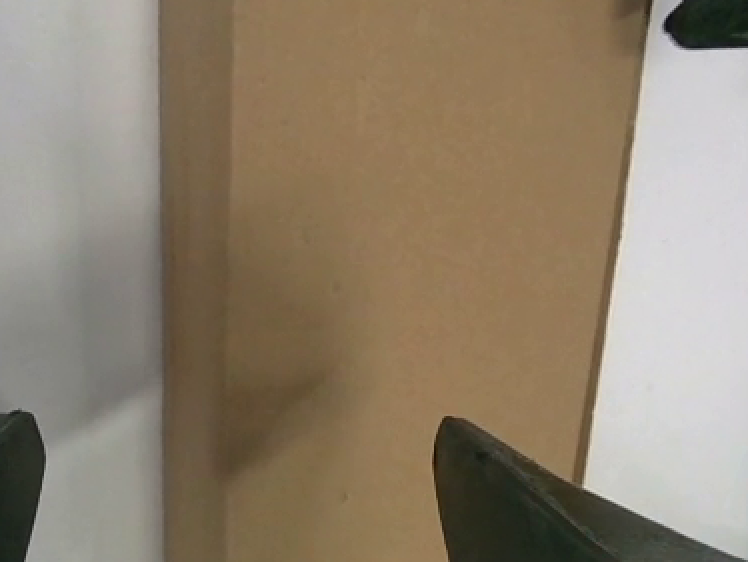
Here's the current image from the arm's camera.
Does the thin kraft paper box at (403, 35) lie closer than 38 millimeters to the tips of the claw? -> no
